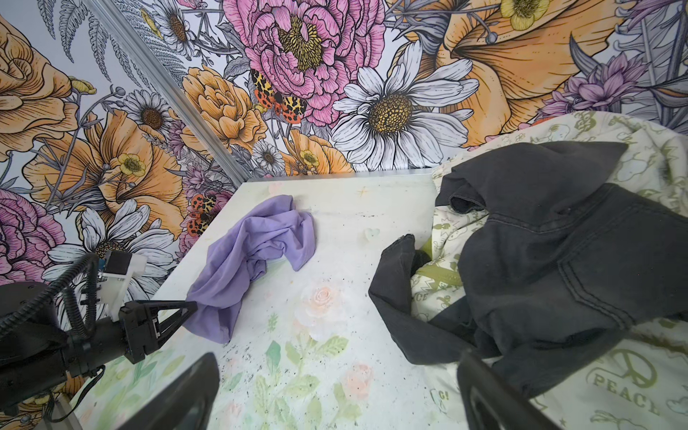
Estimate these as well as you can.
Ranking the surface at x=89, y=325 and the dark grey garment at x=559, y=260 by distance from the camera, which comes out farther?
the surface at x=89, y=325
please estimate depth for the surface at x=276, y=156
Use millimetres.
790 millimetres
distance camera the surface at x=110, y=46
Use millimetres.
620 millimetres
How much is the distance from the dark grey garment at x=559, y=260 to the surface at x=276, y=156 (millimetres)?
736 millimetres
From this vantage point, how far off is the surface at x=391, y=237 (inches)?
19.0 inches
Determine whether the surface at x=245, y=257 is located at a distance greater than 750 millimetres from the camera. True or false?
false
